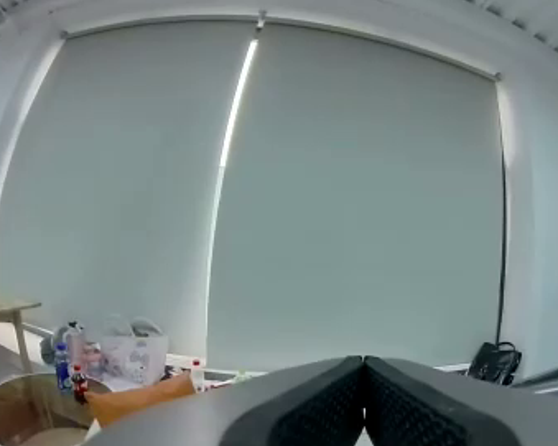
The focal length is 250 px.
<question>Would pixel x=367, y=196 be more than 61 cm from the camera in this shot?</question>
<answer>Yep</answer>
